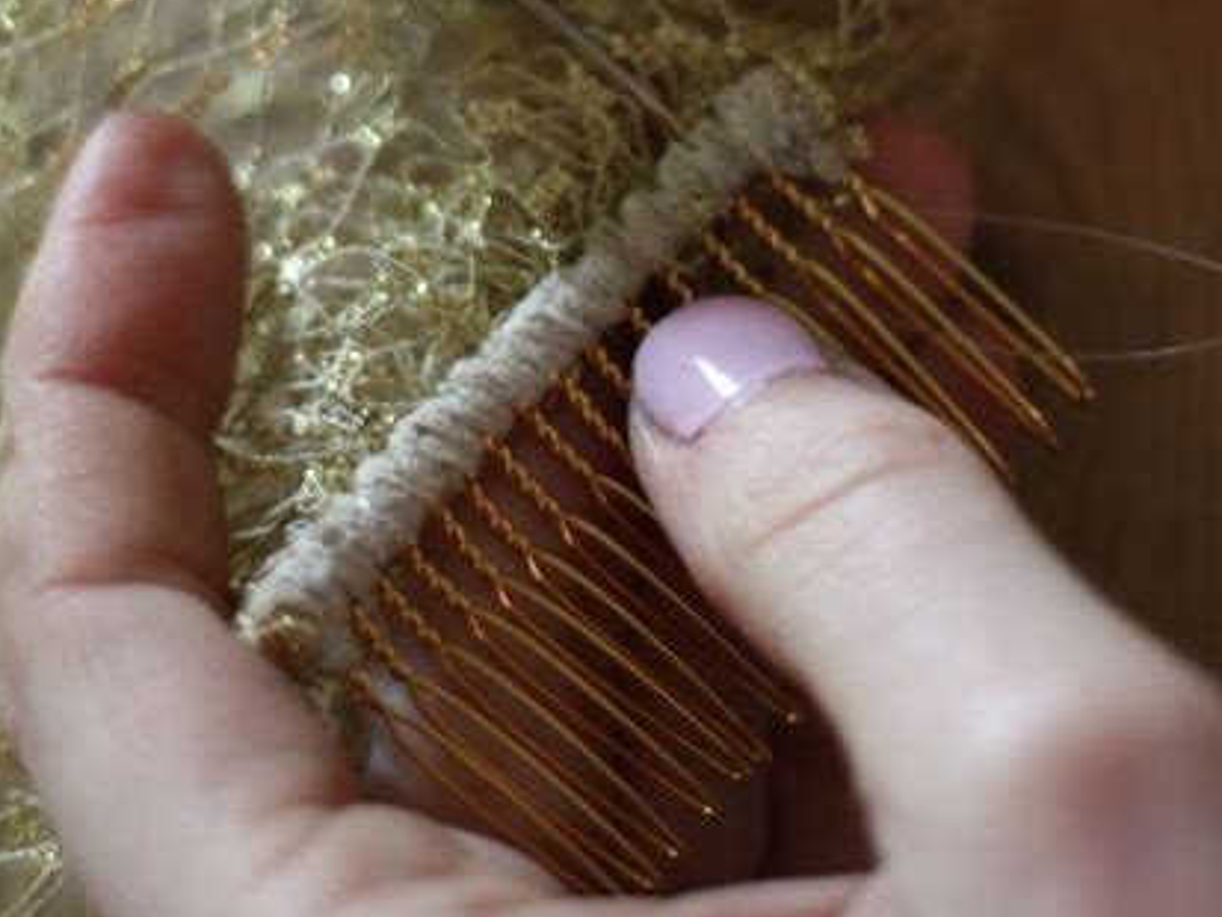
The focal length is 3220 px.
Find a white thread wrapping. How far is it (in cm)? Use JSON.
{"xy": [525, 368], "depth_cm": 27.0}
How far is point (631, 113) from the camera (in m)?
0.282
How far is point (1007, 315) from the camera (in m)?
0.284
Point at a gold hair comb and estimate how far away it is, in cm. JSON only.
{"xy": [554, 513], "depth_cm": 27.0}
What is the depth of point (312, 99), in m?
0.289
